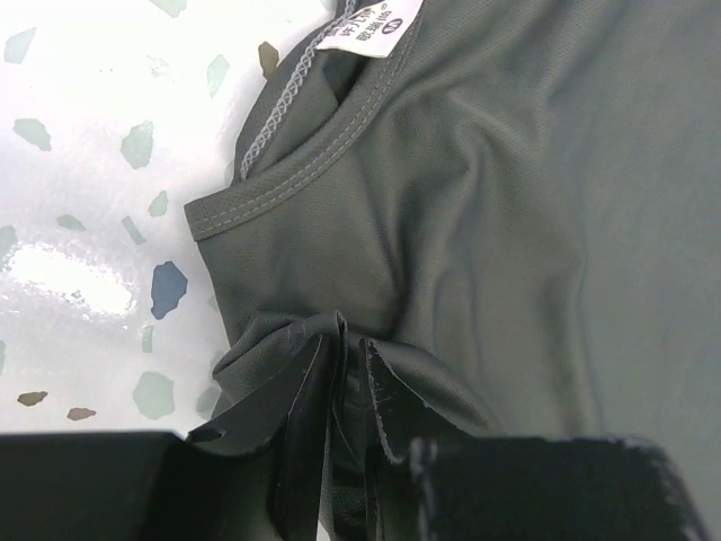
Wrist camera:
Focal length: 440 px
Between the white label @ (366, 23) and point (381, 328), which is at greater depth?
point (381, 328)
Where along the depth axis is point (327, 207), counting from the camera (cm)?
16.3 cm
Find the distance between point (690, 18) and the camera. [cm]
20.9 cm
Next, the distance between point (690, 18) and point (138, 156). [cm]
25.5 cm
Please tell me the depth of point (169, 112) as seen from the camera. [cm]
15.2 cm
